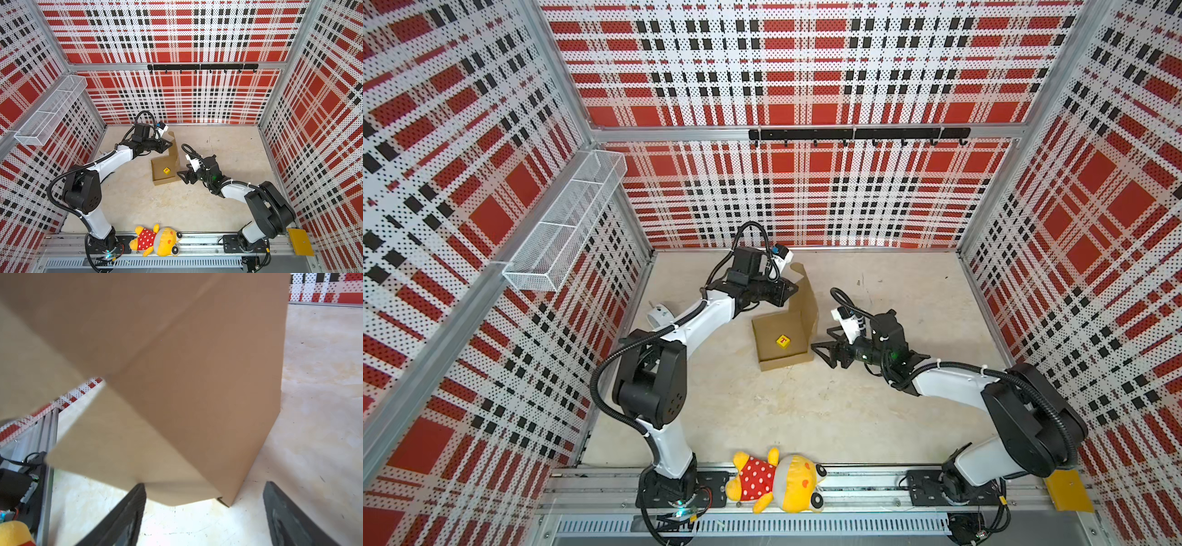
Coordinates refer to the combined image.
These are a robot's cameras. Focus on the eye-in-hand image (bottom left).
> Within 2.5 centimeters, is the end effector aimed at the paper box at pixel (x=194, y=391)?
No
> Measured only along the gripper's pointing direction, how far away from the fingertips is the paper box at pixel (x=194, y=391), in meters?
Close to 0.006 meters.
